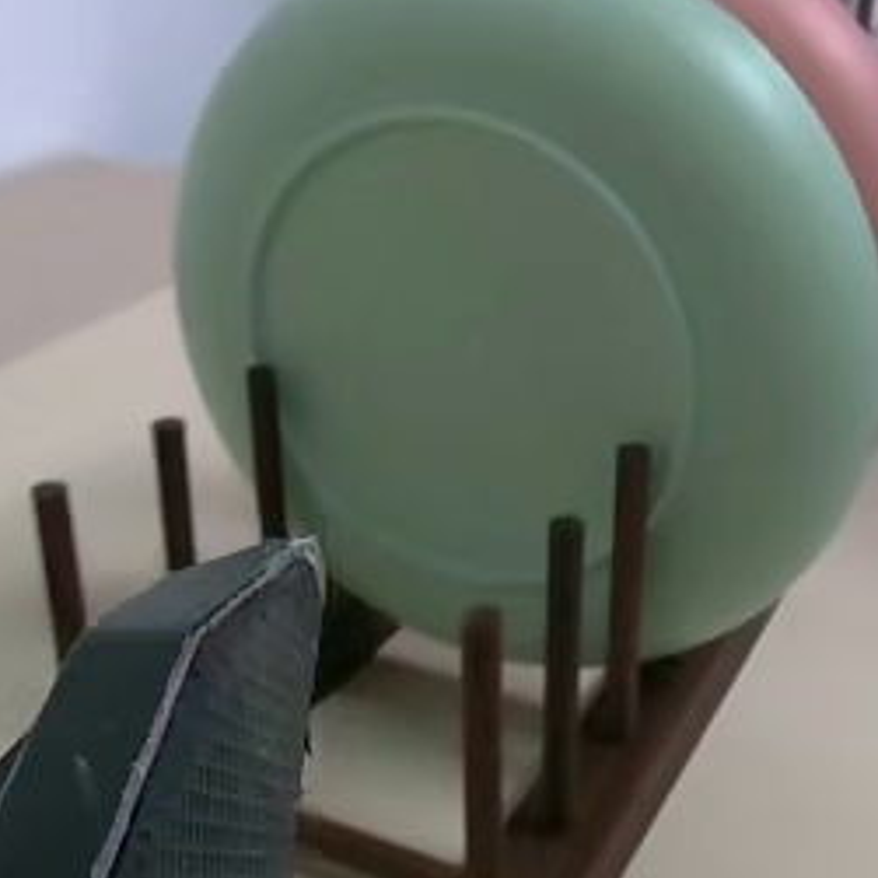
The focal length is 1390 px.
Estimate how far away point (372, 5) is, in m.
0.298
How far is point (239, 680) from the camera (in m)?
0.086
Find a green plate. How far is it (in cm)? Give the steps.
Location: (526, 222)
Edges: (295, 0), (782, 592)
Span in pixels = sqrt((782 - 295)^2 + (592 - 0)^2) = 767 px
Physical span: about 17.3 cm
Distance = focal length * physical span / span in pixels = 1390 * 17.3 / 767 = 31.4 cm
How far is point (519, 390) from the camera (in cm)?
31.7
